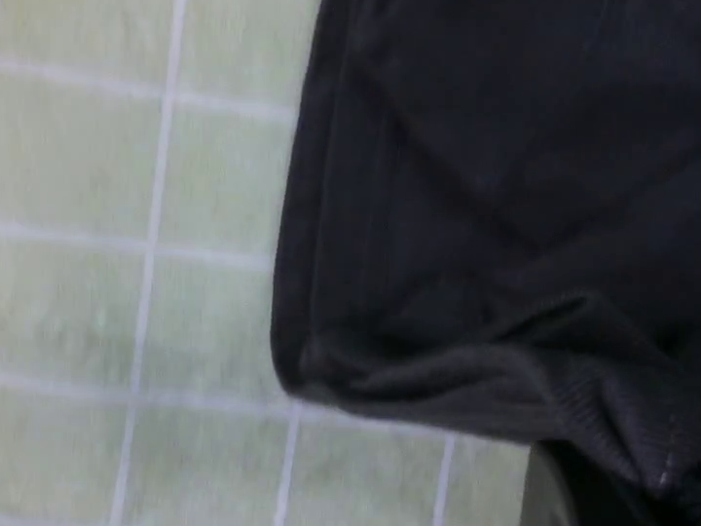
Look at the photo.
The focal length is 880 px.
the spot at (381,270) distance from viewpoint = 25.0 cm
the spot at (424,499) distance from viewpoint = 26.7 cm
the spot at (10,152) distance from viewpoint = 23.0 cm
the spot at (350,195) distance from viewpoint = 24.8 cm
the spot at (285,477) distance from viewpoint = 25.7 cm
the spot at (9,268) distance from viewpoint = 23.3 cm
